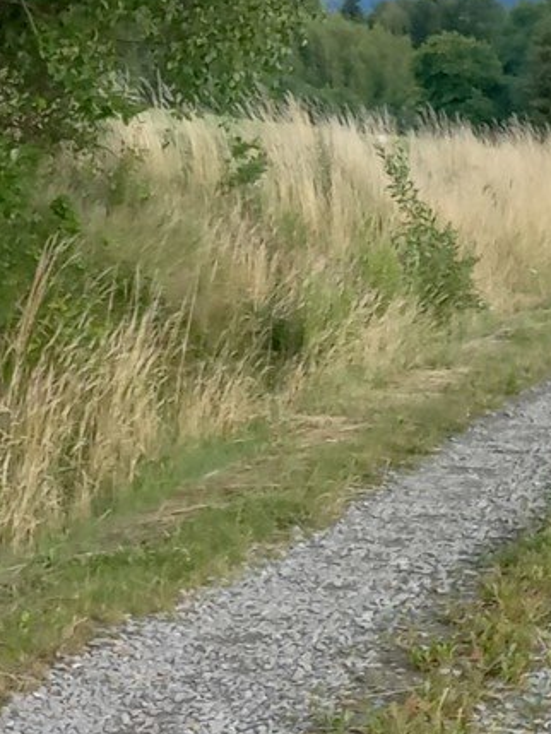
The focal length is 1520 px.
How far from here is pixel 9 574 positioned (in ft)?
19.4

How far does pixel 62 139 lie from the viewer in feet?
27.4

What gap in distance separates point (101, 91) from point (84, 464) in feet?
5.95

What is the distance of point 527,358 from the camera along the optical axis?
11.1m

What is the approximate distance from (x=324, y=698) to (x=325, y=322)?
584 cm

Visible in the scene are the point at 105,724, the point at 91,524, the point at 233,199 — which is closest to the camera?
the point at 105,724

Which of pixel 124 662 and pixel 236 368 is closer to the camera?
pixel 124 662

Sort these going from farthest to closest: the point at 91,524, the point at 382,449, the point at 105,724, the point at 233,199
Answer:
1. the point at 233,199
2. the point at 382,449
3. the point at 91,524
4. the point at 105,724

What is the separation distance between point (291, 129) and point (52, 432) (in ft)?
25.6

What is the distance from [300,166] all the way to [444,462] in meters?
5.96

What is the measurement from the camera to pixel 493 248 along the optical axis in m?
15.9

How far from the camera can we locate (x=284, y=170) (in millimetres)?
13268

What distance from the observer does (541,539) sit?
6.21m

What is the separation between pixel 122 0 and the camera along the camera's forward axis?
682 centimetres

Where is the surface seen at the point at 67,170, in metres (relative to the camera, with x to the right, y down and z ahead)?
(-1.41, -1.33, 10.30)

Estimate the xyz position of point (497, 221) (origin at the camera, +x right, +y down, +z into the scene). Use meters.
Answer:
(2.44, -1.60, 16.68)

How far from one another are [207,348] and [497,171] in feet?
32.5

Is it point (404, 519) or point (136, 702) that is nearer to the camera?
point (136, 702)

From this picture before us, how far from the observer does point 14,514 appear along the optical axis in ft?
21.4

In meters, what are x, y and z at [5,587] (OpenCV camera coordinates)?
(-0.98, 0.79, 5.76)

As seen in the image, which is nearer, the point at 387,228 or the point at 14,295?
the point at 14,295

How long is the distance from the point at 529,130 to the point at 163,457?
56.4ft

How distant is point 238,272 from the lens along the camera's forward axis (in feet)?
33.9
